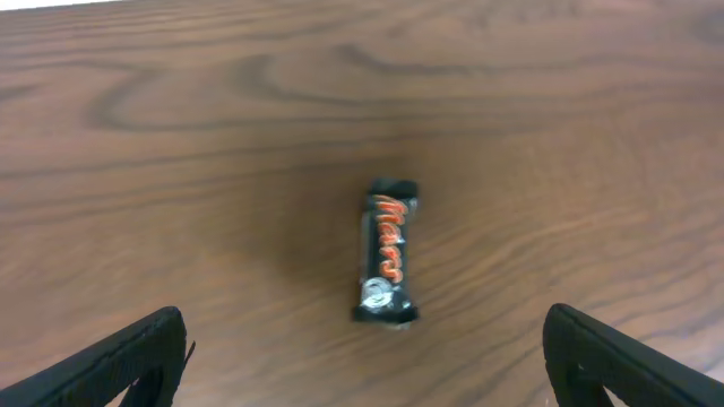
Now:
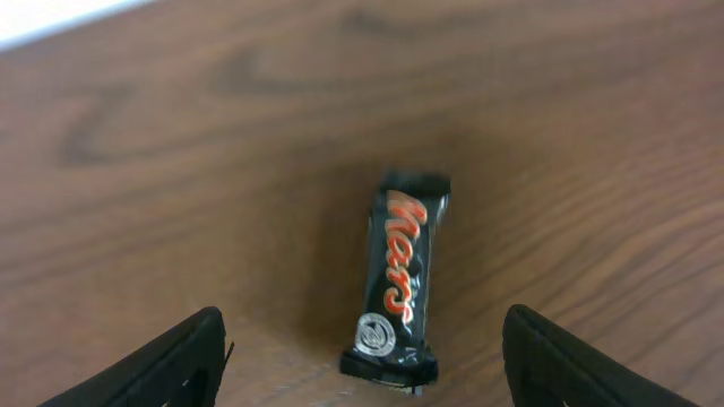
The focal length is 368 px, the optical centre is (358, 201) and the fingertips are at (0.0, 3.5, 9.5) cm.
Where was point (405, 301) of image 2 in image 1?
[394, 268]
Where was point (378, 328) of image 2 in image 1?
[377, 288]
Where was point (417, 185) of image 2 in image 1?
[397, 190]
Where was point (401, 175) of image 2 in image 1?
[383, 182]
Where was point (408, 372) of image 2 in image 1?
[398, 315]
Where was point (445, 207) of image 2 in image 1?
[416, 205]
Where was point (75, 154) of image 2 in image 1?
[100, 119]
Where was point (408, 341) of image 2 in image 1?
[399, 295]
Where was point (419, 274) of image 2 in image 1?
[402, 253]
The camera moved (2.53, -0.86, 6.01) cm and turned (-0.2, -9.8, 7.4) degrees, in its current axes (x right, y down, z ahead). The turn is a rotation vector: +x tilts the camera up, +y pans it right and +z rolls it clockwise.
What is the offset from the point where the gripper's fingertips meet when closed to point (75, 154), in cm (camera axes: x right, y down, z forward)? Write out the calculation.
Match in image 1: (100, 119)
Lens distortion: small
With the camera's turn undone = (100, 119) rotated by (0.2, 9.8, -7.4) degrees = (177, 153)
Disparity in x = 177 − 75 = 102 px
Pixels from centre = 177 − 358 = -181 px
Depth = (focal length × move right − pixels from centre × move ahead) ÷ disparity = (368 × 2.53 − (-181) × 6.01) ÷ 102 = (931.04 − (-1087.81)) ÷ 102 = 2018.85 ÷ 102 = 19.8 cm
Right of the camera ≈ -15.4 cm
Down from the camera ≈ -2.6 cm
From the fingertips = (right, down, depth) − fingertips = (-15.4, -2.6, 19.8) − (0.0, 3.5, 9.5) = (-15.4, -6.1, 10.3) cm
Is that point where the fingertips would close? no
